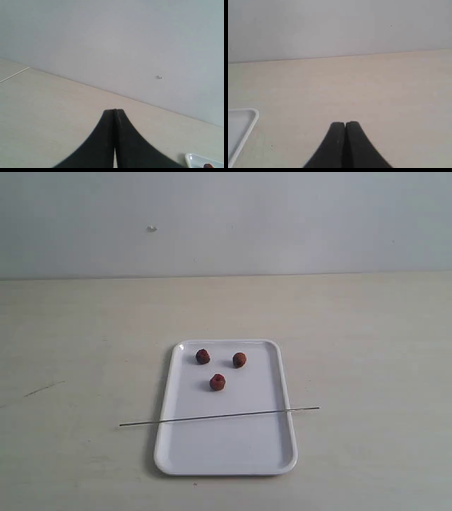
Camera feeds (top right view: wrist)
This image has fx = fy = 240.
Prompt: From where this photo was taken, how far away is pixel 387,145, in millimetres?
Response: 386

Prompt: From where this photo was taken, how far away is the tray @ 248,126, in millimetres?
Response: 454

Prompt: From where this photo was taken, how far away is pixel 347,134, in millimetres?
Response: 102

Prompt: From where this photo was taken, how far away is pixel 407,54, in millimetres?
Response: 680

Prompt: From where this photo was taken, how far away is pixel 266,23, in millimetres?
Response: 654

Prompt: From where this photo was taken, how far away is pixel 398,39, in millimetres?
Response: 672

